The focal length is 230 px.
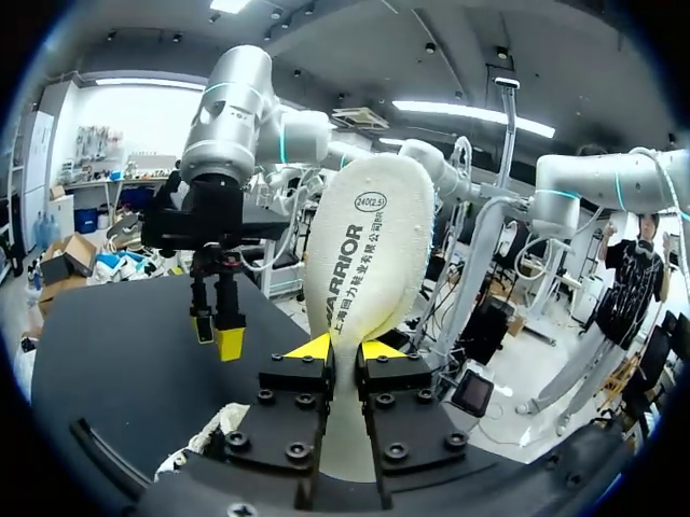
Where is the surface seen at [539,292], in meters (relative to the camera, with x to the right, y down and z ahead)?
(2.992, 0.613, 2.569)

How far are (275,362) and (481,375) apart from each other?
4.348ft

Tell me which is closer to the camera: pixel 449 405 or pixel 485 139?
pixel 449 405

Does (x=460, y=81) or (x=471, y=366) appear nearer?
(x=471, y=366)

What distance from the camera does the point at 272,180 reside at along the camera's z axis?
138.2 centimetres

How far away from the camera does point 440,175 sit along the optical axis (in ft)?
2.01

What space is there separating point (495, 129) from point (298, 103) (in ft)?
14.37

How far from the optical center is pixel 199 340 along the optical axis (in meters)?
0.23

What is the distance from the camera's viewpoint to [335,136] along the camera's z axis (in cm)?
606.1

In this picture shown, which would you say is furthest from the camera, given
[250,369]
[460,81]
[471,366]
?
[460,81]

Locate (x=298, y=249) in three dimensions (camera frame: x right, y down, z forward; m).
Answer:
(-0.585, -0.045, 2.676)

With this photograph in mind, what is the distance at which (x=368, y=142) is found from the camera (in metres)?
6.26

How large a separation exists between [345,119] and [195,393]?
5.86 metres

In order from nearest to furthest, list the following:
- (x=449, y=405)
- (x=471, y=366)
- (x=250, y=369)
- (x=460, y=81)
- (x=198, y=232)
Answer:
(x=198, y=232)
(x=250, y=369)
(x=449, y=405)
(x=471, y=366)
(x=460, y=81)

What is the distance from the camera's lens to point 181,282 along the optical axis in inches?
20.33

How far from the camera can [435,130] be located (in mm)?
4737

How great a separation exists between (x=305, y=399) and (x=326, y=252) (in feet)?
0.24

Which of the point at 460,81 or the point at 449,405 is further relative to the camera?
the point at 460,81

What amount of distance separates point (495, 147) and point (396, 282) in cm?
599.0

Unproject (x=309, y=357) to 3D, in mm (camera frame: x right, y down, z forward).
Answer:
(-15, 42, 85)

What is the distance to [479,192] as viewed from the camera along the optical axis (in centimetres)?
84.6

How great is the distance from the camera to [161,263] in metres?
0.91

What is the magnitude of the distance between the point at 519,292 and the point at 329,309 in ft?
17.22
